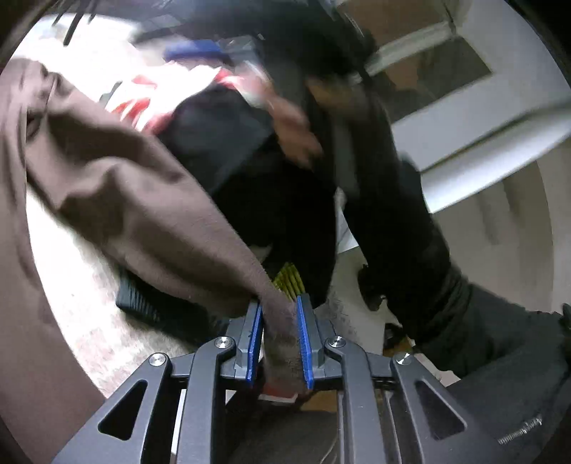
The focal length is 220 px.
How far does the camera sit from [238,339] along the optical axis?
0.083m

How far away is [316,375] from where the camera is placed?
6.6cm

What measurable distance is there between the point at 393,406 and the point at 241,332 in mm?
68

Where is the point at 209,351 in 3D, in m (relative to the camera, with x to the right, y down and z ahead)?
(-0.028, 0.041, 0.072)

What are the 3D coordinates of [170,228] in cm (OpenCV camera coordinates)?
(-6.5, -0.7, 11.5)

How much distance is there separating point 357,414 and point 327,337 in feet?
0.137

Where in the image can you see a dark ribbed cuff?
(143, 303)

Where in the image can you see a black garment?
[278, 200]

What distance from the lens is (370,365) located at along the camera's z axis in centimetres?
6.8

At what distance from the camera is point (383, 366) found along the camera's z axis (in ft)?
0.220

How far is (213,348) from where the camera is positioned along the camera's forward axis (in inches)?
2.89

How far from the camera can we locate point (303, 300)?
113 mm

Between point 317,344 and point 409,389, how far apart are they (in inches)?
1.56

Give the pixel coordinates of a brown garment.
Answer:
(136,200)

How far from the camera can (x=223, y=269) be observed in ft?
0.386

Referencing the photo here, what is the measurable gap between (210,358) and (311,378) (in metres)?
0.037

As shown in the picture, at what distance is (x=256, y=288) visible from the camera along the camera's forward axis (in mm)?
118
